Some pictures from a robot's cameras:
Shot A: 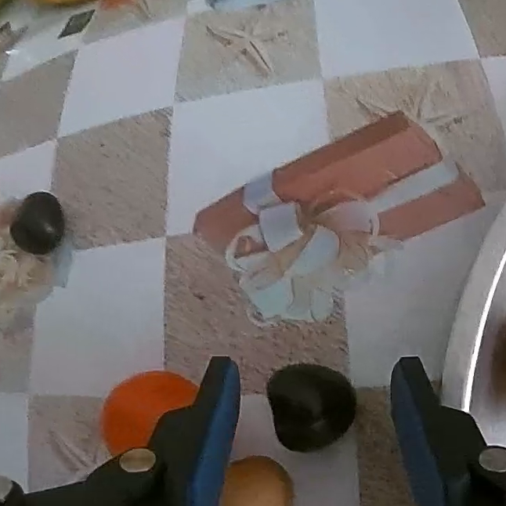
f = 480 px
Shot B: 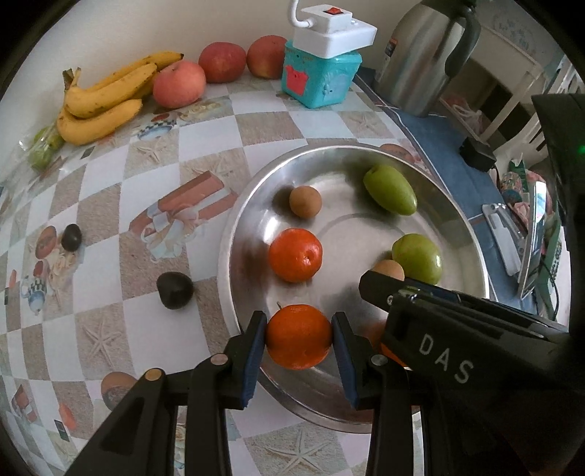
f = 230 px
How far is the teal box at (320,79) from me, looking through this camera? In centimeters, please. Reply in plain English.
20.1 centimeters.
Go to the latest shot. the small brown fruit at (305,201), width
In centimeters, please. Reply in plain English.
Looks like 2.6 centimeters.
